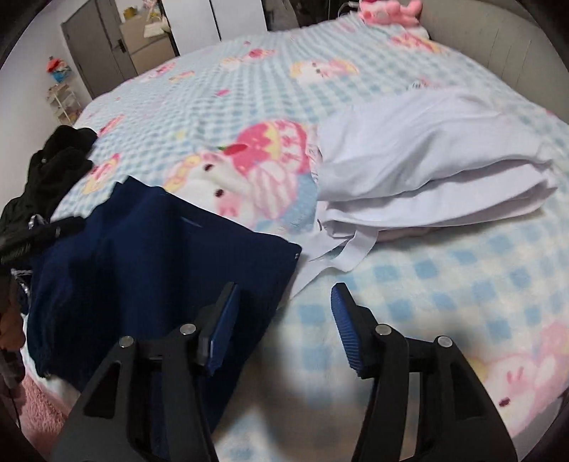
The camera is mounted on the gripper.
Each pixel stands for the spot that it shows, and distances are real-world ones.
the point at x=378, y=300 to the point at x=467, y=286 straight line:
59 mm
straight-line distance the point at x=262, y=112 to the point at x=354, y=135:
199 mm
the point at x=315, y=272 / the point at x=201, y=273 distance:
75 mm
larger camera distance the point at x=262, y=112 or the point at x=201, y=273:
The point at x=262, y=112
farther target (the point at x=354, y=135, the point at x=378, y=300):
The point at x=354, y=135
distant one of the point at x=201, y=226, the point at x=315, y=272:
The point at x=201, y=226
